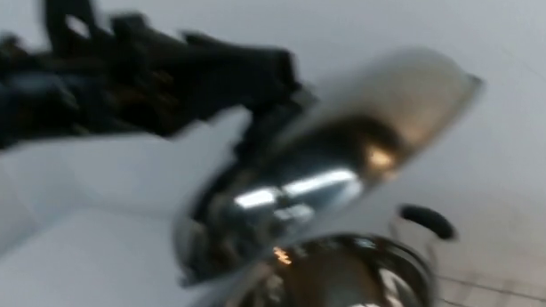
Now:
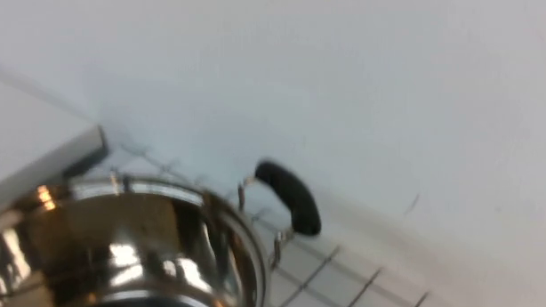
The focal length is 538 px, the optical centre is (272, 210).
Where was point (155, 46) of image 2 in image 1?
hidden
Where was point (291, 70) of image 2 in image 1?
hidden
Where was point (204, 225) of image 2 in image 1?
[376, 261]
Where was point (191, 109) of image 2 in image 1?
hidden
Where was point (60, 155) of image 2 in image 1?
hidden
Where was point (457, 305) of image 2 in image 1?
out of view
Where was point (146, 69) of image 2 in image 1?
hidden
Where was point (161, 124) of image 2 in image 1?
hidden
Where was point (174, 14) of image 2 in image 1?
hidden
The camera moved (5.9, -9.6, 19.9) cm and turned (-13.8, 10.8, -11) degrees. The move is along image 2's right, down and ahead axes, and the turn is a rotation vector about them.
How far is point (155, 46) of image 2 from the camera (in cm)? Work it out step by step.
Match in image 1: hidden, so can't triangulate
Depth ≈ 57.1 cm
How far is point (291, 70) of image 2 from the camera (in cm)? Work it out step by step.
Match in image 1: hidden, so can't triangulate
Depth ≈ 47.0 cm
